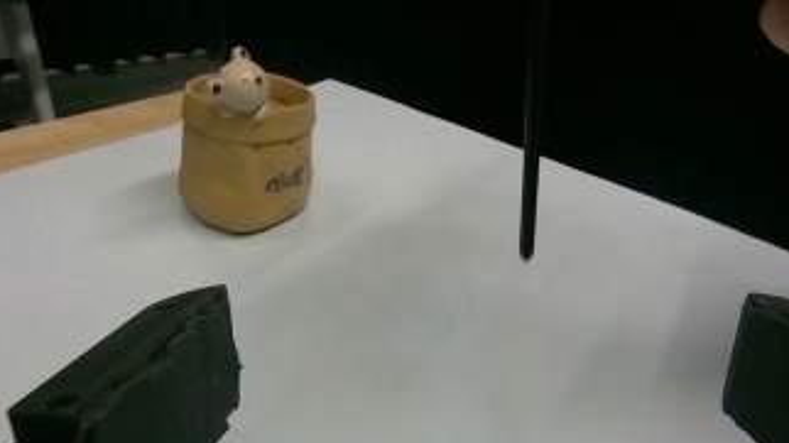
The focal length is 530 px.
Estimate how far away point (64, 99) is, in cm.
183.5
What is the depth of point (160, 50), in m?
2.281
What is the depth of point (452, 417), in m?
0.252
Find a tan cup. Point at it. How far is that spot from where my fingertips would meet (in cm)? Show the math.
Where the fingertips would meet: at (476, 329), depth ≈ 11.4 cm
Tan cup: at (246, 165), depth ≈ 30.6 cm
Ahead = object depth - fingertip depth = 30.6 - 11.4 = 19.2 cm
Right of the fingertips ≈ -11.6 cm
Down from the fingertips ≈ -8.2 cm
Total distance = sqrt(ahead^2 + right^2 + down^2) = sqrt(19.2^2 + (-11.6)^2 + (-8.2)^2) = 23.9 cm
